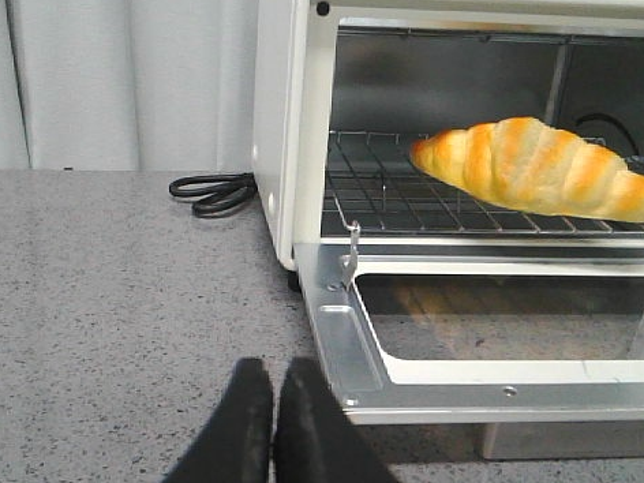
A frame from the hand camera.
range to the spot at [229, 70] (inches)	25.3
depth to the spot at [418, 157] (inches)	18.2
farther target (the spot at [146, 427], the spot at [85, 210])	spot at [85, 210]
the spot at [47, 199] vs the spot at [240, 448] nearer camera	spot at [240, 448]
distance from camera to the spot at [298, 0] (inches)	14.5
